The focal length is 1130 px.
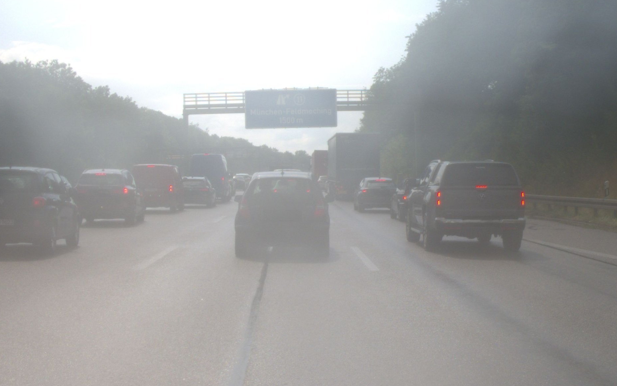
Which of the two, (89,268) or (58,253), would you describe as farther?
(58,253)

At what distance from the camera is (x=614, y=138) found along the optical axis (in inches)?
2099

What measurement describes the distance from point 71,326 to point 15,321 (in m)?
0.66

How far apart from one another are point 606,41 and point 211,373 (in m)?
47.3

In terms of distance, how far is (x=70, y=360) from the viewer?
9.26 meters

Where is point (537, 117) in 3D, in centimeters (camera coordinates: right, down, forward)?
(1211, -396, 5995)

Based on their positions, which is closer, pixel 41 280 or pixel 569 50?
pixel 41 280

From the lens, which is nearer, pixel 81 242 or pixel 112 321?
pixel 112 321

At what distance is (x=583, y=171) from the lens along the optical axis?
53411mm

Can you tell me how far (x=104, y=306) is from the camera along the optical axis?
42.9 ft

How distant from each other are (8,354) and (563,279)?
31.2ft

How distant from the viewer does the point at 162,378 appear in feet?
27.8

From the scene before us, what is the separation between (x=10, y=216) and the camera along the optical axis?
20.4 m

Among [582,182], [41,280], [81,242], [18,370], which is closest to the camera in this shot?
[18,370]

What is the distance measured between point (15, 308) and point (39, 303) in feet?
1.33

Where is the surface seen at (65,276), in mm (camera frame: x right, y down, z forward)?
(-3584, 1222, 16698)

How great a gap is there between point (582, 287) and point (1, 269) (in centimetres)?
885

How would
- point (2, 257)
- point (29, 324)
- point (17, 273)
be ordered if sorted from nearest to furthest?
1. point (29, 324)
2. point (17, 273)
3. point (2, 257)

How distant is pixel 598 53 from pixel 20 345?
4637cm

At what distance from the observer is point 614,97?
181 feet

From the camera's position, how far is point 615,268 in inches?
724

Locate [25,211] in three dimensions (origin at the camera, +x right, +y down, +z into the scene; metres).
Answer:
(-5.09, 0.34, 20.41)

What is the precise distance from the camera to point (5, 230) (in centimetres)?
2039
